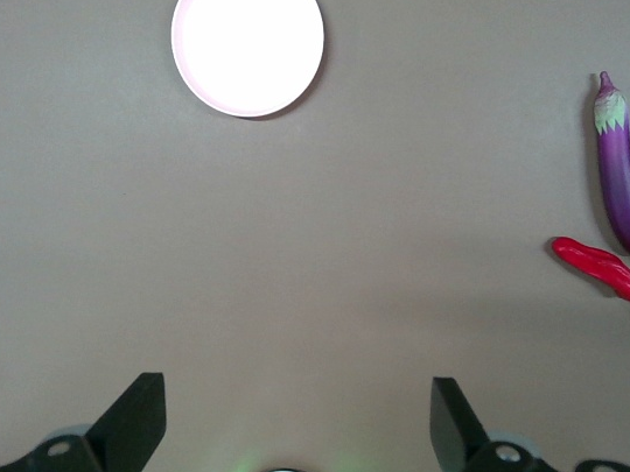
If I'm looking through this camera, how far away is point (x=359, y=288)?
Roughly 65.3 centimeters from the viewpoint.
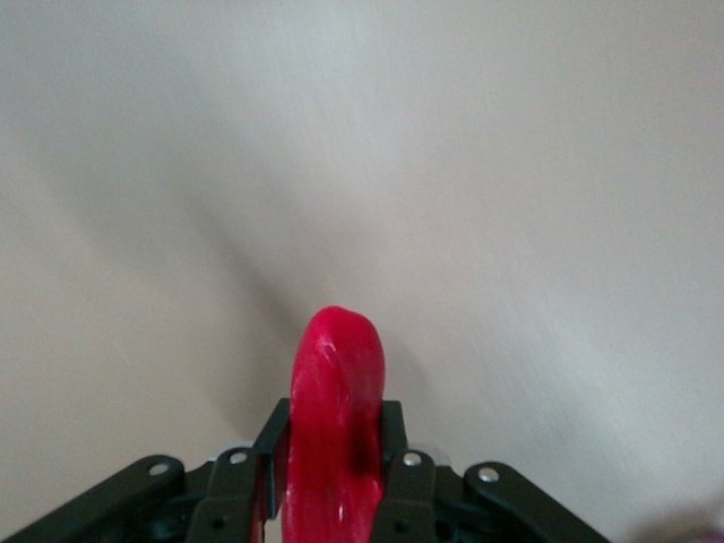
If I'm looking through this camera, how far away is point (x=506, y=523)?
Roughly 9.6 centimeters from the viewpoint.
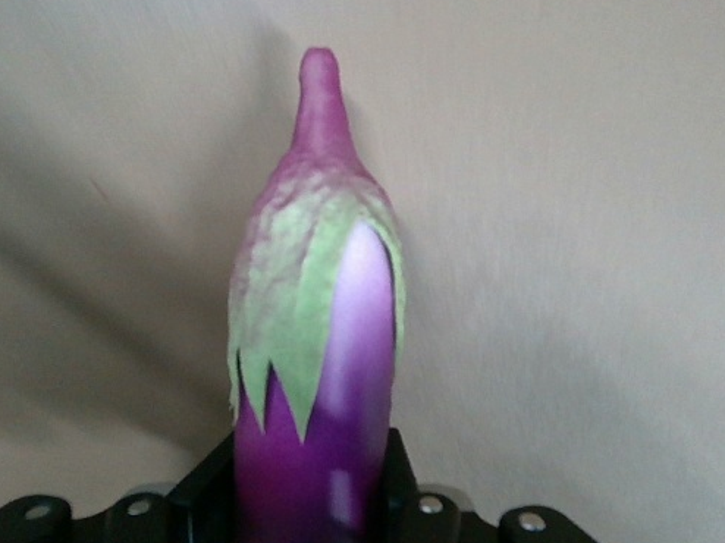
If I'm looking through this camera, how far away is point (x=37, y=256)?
Roughly 14.5 centimeters from the viewpoint.
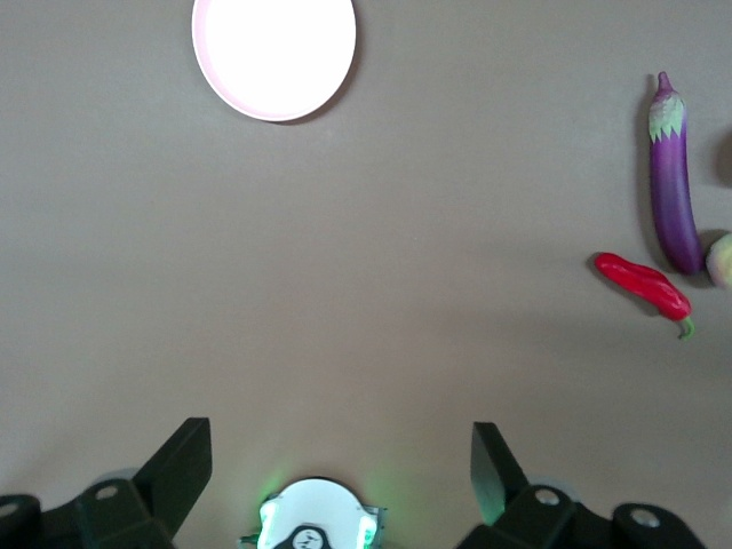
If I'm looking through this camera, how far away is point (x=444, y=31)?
Roughly 53.4 centimeters from the viewpoint.
